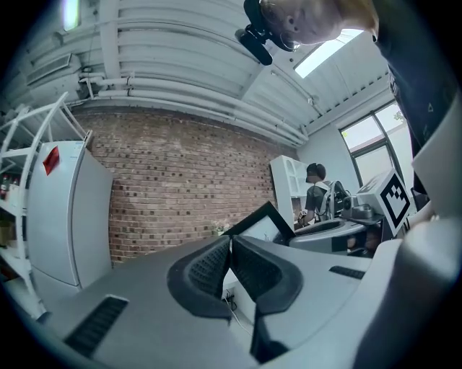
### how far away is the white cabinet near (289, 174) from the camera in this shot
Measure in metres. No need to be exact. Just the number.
1.63

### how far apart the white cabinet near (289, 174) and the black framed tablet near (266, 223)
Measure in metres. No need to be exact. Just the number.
1.73

